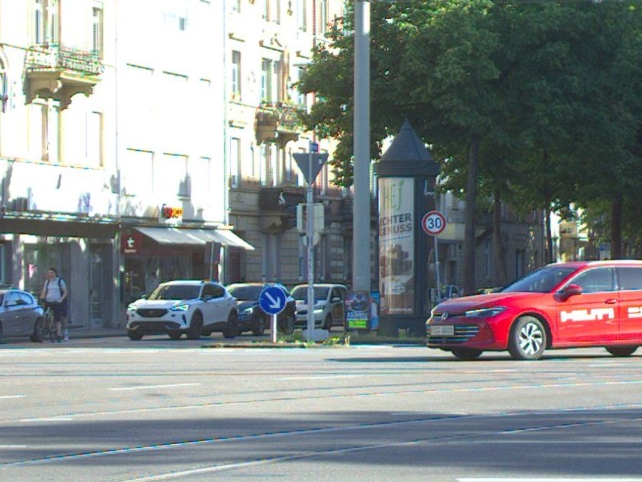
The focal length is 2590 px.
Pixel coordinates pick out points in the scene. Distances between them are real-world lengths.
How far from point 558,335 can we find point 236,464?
67.4 feet

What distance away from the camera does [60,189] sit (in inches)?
3100

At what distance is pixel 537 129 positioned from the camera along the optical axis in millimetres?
73247

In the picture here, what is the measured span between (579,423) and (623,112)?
155 feet

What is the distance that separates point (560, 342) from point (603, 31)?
3214 centimetres

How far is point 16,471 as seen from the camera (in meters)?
17.5

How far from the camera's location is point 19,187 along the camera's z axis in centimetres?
7805

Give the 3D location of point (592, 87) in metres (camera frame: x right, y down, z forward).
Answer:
(7.20, -4.03, 68.78)

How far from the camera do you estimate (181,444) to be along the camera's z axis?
65.2 ft

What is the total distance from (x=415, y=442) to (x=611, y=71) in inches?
1966

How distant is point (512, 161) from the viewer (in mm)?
74341

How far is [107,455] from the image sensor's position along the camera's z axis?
19.1 m

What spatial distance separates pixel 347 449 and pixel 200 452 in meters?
1.20

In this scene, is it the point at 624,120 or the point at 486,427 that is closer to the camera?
the point at 486,427

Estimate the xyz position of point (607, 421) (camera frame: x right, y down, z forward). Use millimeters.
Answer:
(2508, 1570, 22637)

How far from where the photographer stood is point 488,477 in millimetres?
17191

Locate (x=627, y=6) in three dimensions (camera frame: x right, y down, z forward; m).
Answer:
(8.15, -6.20, 69.02)

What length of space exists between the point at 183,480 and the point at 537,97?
5307cm

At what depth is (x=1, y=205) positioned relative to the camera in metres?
76.9
